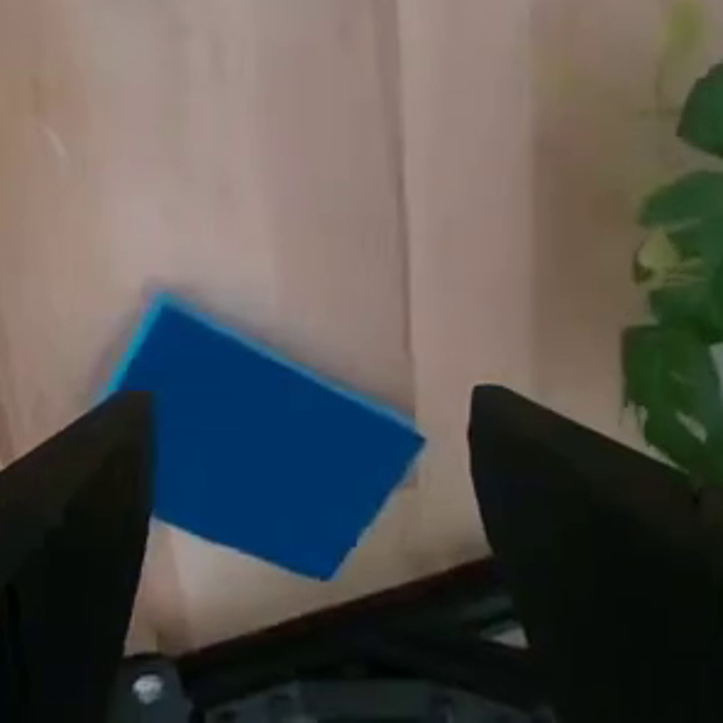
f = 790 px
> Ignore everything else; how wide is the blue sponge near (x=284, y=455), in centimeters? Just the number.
6.4
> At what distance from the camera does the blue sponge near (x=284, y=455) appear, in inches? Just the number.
10.3
